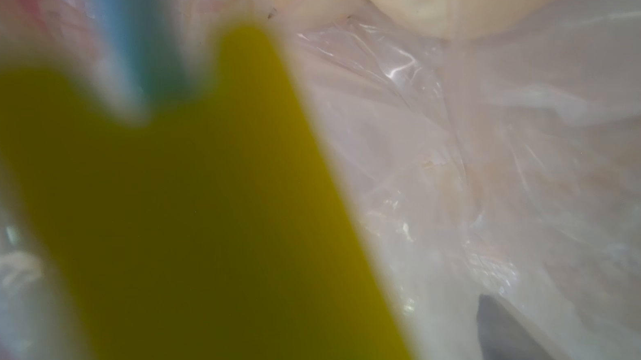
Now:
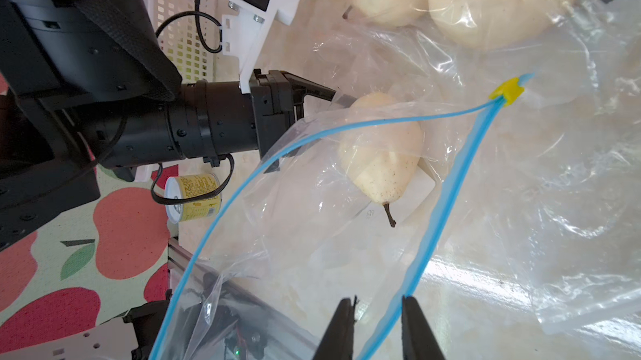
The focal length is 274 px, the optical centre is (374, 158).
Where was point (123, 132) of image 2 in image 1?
moved
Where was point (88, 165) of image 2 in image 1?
moved
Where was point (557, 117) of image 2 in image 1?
[630, 143]
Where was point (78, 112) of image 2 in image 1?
moved
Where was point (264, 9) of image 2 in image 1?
moved
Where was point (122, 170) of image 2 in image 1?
moved
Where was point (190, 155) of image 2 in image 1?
moved
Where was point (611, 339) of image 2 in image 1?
out of view
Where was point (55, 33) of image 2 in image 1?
out of view
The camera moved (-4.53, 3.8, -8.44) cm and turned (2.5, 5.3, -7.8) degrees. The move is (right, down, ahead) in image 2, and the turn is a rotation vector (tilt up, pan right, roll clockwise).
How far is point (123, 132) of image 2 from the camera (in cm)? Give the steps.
Same point in image 1: it moved, so can't triangulate
Estimated depth ≈ 17.2 cm
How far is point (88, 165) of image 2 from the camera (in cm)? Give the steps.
Same point in image 1: it moved, so can't triangulate
Estimated depth ≈ 16.1 cm
